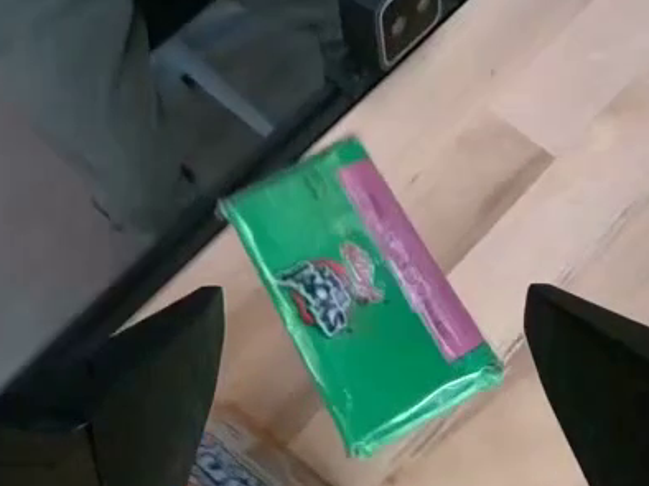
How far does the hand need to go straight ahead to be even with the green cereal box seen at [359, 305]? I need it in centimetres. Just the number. 2.3
